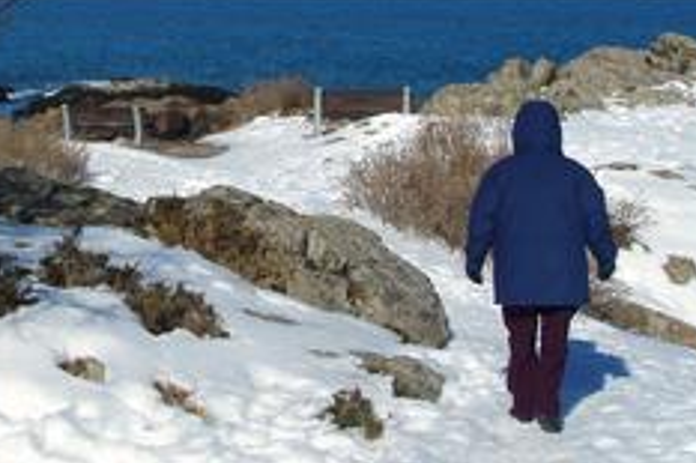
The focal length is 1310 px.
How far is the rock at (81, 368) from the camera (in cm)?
748.8
